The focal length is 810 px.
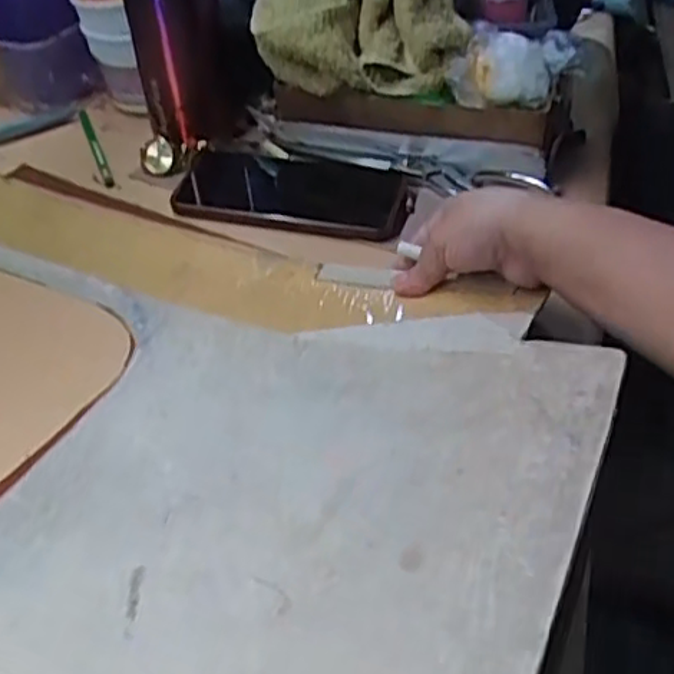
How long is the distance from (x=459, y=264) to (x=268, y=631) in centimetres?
22.3

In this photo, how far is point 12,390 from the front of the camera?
51.7cm

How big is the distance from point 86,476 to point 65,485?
0.036 ft

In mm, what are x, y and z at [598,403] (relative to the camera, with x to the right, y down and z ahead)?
(125, 32, 384)

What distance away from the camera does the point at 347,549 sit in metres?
0.36

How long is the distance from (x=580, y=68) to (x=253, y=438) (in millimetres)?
432

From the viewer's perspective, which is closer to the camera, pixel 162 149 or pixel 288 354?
pixel 288 354

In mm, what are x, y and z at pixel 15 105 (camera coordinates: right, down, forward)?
(-287, -207, 728)

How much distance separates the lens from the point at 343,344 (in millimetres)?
467

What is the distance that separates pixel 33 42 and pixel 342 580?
536 mm

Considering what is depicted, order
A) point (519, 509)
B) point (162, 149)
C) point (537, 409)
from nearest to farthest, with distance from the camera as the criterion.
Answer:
point (519, 509) < point (537, 409) < point (162, 149)

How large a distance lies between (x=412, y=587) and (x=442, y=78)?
0.38m

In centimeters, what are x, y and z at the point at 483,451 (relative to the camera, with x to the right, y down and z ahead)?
(7.0, 5.4, 38.3)

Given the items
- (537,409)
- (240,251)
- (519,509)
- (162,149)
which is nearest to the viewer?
(519,509)

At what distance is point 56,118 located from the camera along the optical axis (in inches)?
28.58

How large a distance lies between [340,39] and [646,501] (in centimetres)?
49.1

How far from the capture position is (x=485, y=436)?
1.278ft

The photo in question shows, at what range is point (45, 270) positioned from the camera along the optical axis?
0.55m

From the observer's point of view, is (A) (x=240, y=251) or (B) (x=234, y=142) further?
(B) (x=234, y=142)

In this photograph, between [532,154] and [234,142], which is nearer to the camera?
[532,154]

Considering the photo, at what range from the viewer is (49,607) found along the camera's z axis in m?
0.37

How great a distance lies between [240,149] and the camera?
669 mm

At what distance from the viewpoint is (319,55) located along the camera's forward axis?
1.915 feet
